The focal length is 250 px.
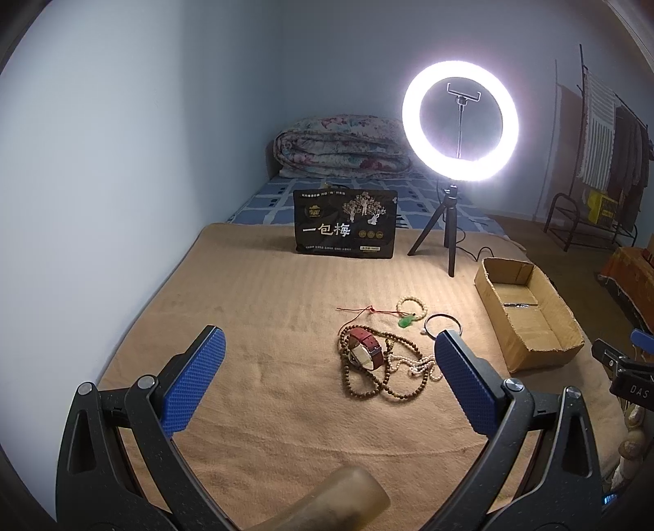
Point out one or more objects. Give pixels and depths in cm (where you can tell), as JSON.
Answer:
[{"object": "white pearl strand", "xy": [417, 366]}, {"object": "tan blanket", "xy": [266, 319], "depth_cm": 42.7}, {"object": "black bangle", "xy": [444, 325]}, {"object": "red-strapped watch", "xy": [365, 348]}, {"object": "black snack bag", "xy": [346, 229], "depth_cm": 58.7}, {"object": "folded quilt", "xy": [343, 147], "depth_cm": 117.6}]

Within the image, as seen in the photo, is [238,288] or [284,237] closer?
[238,288]

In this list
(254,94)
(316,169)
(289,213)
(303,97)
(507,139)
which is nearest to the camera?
(507,139)

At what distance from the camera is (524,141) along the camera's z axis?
1414mm

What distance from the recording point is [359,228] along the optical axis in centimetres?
58.2

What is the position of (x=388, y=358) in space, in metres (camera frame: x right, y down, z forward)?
(0.091, 0.151, 0.347)

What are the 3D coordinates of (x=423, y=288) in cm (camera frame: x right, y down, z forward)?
(20.1, 6.5, 49.9)

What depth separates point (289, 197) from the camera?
1019mm

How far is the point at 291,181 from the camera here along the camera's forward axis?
1212mm

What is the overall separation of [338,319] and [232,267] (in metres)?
0.281

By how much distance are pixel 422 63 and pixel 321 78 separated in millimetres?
696

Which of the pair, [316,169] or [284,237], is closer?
[284,237]

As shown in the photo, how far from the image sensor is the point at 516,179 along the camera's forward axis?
1603 millimetres

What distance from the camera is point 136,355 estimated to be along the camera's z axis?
322 millimetres

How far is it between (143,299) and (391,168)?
1213mm

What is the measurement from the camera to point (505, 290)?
469 mm

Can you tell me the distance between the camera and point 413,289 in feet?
1.635

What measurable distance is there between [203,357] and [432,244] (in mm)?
675
